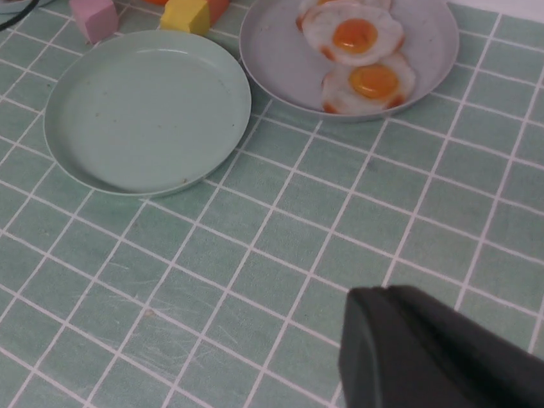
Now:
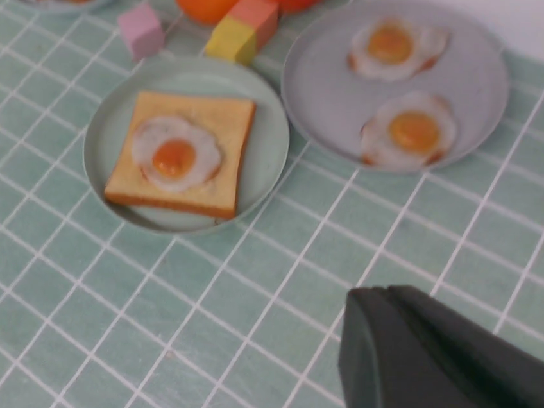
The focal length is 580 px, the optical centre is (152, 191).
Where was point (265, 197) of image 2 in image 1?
[232, 154]
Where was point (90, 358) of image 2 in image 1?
[65, 326]
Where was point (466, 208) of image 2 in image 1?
[432, 145]
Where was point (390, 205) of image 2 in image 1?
[357, 150]
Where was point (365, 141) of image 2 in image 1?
[327, 92]
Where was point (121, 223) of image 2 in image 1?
[88, 193]
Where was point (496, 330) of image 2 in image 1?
[476, 255]
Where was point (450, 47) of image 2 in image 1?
[396, 4]
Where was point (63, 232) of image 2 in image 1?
[27, 208]
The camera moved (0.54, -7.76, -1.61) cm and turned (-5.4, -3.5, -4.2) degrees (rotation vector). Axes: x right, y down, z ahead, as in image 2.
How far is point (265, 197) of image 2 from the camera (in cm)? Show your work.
Match in image 1: (232, 154)
Lens distortion: small
Without the rotation = (232, 154) rotated by (5.4, 3.5, 4.2) degrees = (274, 105)
Disparity in y = 105 - 197 = -92 px
Pixels from centre = 105 - 191 = -86 px
Depth = (focal length * move down - pixels from centre * move ahead) / disparity = (580 * (-7.76) - (-86) * (-1.61)) / (-92) = (-4500.8 - 138.46) / (-92) = -4639.26 / (-92) = 50.4 cm
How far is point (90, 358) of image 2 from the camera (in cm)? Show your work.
Match in image 1: (65, 326)
Lens distortion: small
Without the rotation = (65, 326) rotated by (5.4, 3.5, 4.2) degrees = (95, 263)
Disparity in y = 263 - 358 = -95 px
Pixels from centre = 263 - 191 = 72 px
Depth = (focal length * move down - pixels from centre * move ahead) / disparity = (580 * (-7.76) - 72 * (-1.61)) / (-95) = (-4500.8 - (-115.92)) / (-95) = -4384.88 / (-95) = 46.2 cm
